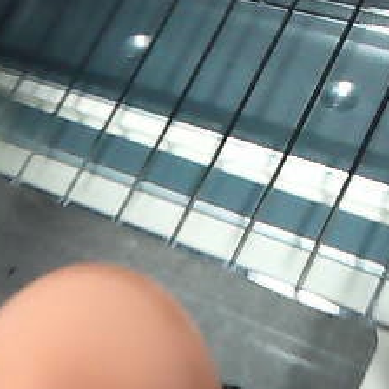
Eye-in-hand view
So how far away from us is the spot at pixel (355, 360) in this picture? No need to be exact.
0.33 m
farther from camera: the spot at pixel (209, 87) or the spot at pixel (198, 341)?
The spot at pixel (209, 87)
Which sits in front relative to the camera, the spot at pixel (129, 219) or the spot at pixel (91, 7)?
The spot at pixel (129, 219)
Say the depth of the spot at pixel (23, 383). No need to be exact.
0.10 m
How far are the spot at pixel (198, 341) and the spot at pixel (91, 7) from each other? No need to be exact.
0.32 m
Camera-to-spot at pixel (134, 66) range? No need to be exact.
0.39 m
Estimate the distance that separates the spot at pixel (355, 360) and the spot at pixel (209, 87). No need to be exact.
0.14 m
